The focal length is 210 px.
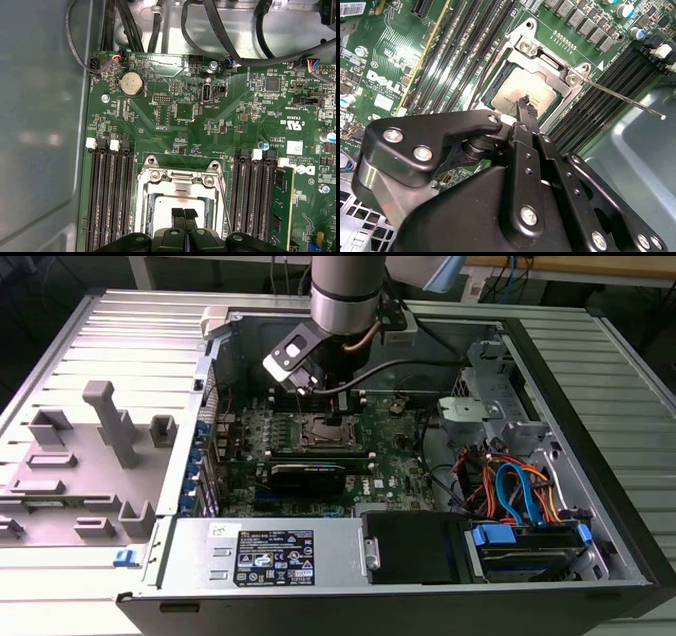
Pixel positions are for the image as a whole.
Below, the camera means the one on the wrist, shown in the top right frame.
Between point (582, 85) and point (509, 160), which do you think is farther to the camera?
point (582, 85)

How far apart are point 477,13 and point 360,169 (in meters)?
0.118

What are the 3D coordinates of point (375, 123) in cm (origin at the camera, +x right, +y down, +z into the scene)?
(-4.6, 0.0, 7.1)

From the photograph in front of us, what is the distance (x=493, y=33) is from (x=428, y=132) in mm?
97

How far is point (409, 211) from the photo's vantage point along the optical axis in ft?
0.201

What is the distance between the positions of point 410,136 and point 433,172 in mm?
16

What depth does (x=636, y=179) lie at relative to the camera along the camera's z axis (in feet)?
0.510

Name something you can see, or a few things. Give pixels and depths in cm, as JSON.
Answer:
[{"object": "thin locking lever rod", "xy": [624, 98], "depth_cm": 12.6}, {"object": "silvery cpu cover", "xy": [550, 60], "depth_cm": 15.7}]

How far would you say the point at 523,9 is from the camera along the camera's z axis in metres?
0.142

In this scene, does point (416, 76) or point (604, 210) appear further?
point (416, 76)

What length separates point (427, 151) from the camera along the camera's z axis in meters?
0.073

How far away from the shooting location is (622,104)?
0.179 m

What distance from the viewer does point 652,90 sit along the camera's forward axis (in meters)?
0.182

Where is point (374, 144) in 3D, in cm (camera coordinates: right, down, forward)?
(-4.2, 0.6, 6.6)

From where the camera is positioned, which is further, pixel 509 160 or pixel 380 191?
pixel 509 160

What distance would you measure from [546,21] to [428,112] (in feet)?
0.382

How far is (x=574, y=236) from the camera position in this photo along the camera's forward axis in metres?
0.070

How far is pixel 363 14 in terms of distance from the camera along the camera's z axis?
0.379 ft
